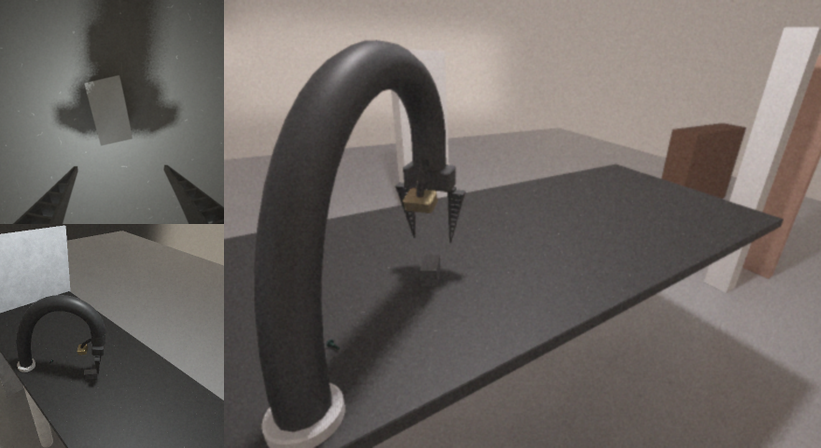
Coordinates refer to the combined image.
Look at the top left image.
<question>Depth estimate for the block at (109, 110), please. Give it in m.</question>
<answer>The block at (109, 110) appears at a camera distance of 0.140 metres.</answer>
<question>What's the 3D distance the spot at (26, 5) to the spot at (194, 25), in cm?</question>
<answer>A straight line from the spot at (26, 5) to the spot at (194, 25) would be 22.5 centimetres long.</answer>
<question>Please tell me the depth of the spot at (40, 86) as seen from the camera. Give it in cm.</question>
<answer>In camera coordinates, the spot at (40, 86) has a depth of 16.9 centimetres.</answer>
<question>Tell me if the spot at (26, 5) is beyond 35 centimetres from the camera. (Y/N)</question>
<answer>N</answer>
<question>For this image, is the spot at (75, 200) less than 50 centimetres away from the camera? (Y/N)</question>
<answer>Y</answer>
